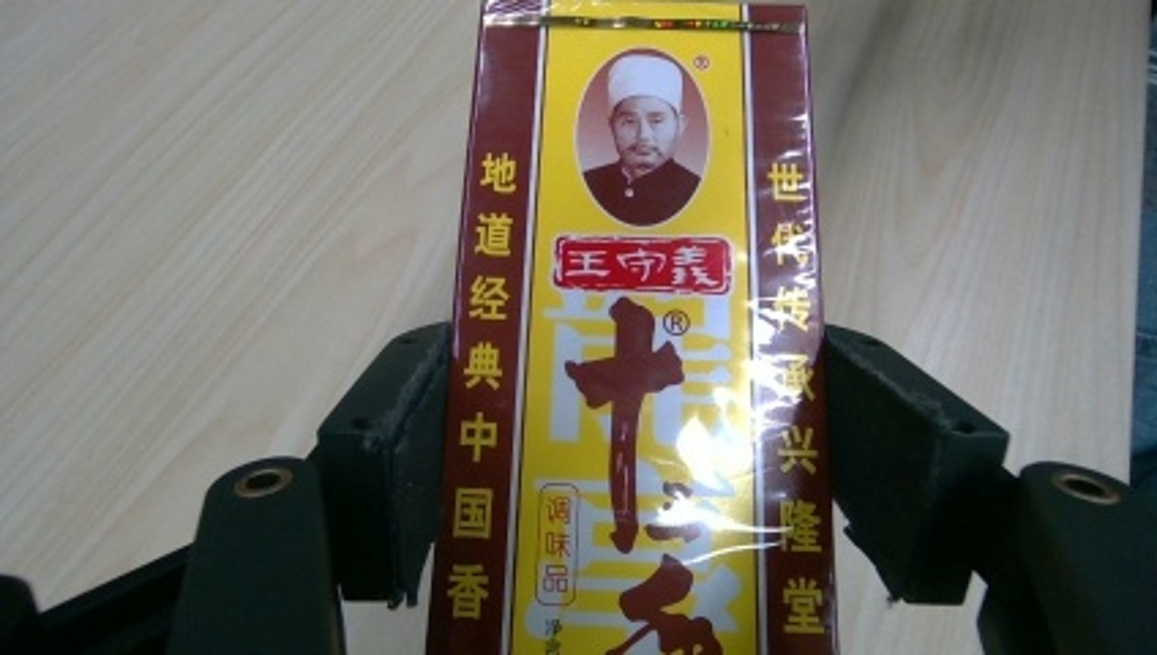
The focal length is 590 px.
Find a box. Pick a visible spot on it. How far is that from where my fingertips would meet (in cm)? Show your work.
Where the fingertips would meet: pixel (629, 367), depth: about 11.4 cm
Box: pixel (634, 274), depth: about 8.4 cm
Ahead = object depth - fingertip depth = 8.4 - 11.4 = -3.0 cm
Right of the fingertips: about -0.2 cm
Down from the fingertips: about -1.5 cm
Straight-line distance = sqrt(ahead^2 + right^2 + down^2) = sqrt((-3.0)^2 + (-0.2)^2 + (-1.5)^2) = 3.4 cm
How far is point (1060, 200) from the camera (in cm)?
20.9
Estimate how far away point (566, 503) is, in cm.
7.6
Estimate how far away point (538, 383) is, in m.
0.08
